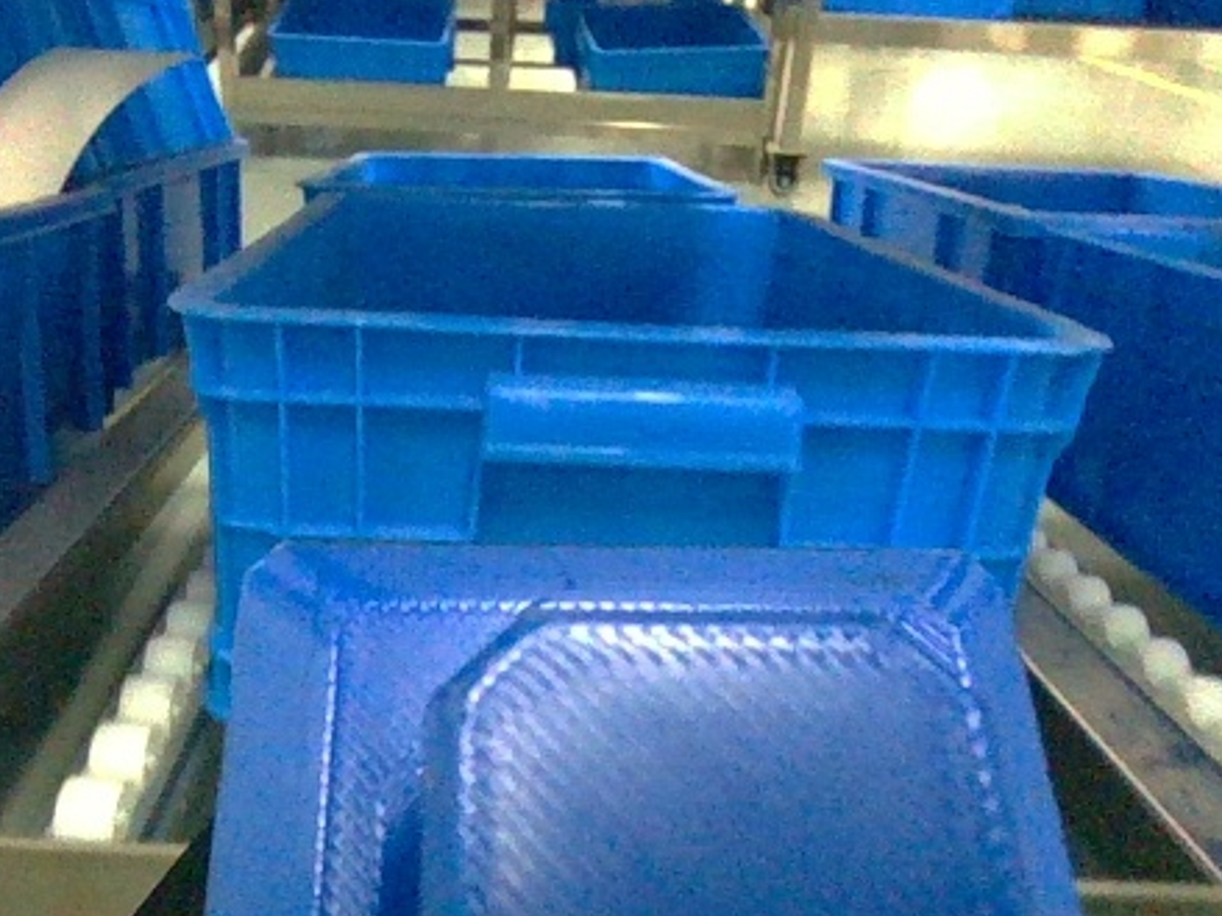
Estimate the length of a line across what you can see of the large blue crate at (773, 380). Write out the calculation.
True size: about 29.7 cm
Endpoints: (210, 430), (1100, 351)
Size in pixels = sqrt((1100 - 210)^2 + (430 - 351)^2) = 893 px
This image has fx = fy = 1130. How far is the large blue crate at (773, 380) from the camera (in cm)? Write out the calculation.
Depth = focal length * true size / size in pixels = 1130 * 29.7 / 893 = 37.6 cm
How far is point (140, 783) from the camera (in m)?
0.41
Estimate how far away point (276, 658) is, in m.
0.07
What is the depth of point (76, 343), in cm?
70.8
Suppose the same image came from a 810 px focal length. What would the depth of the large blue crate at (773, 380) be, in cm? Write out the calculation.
Depth = focal length * true size / size in pixels = 810 * 29.7 / 893 = 26.9 cm
